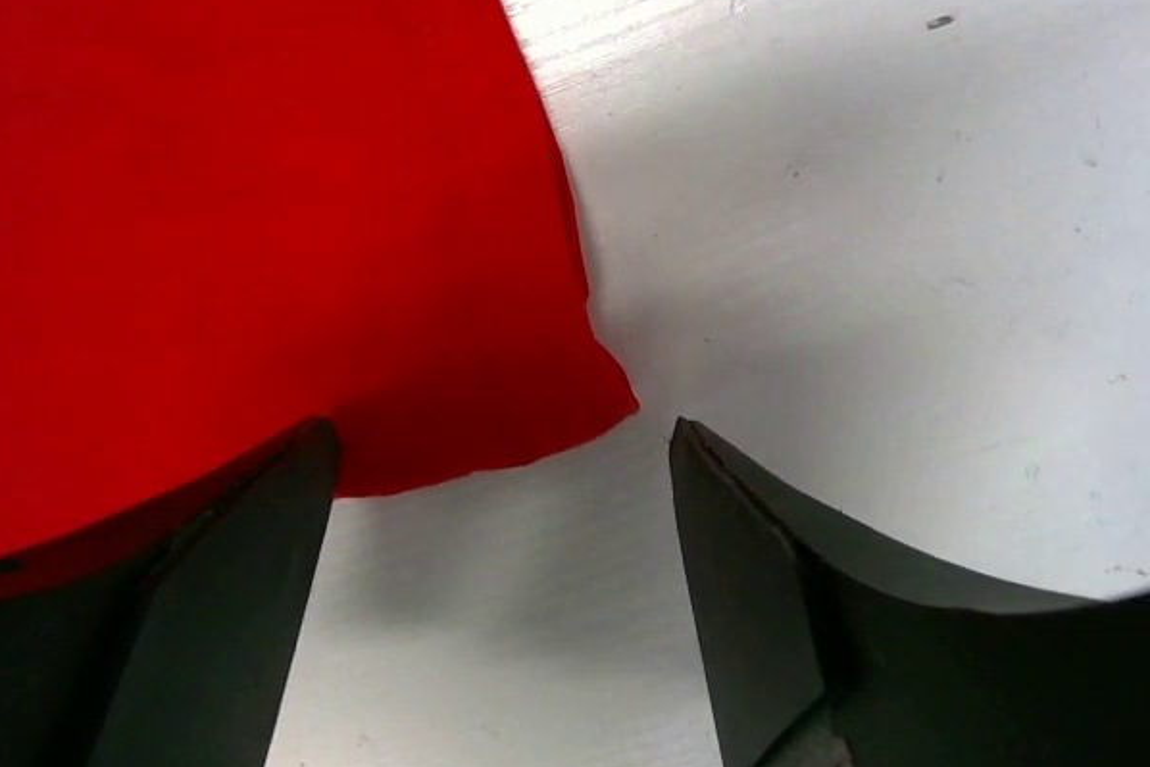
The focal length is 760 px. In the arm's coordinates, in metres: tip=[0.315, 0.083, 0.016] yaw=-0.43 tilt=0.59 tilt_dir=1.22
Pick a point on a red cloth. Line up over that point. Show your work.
Red cloth: at (247, 189)
Where the gripper would land: (505, 430)
Error right in the image: about -0.048 m
Error up in the image: about 0.047 m
Image right, in the arm's axes = (cos(yaw), sin(yaw)) = (cos(-0.43), sin(-0.43)) = (0.909, -0.417)
Image up, in the arm's axes = (-sin(yaw), cos(yaw)) = (0.417, 0.909)
Move = error right * image right + error up * image up = -0.048 * (0.909, -0.417) + 0.047 * (0.417, 0.909) = (-0.024, 0.063) m
Target = tip + move = (0.315, 0.083) + (-0.024, 0.063) = (0.291, 0.146) m
Distance to move = sqrt((-0.024)^2 + 0.063^2) = 0.067 m
Lined up already (within 0.02 m)? 0.067 >= 0.02, so no
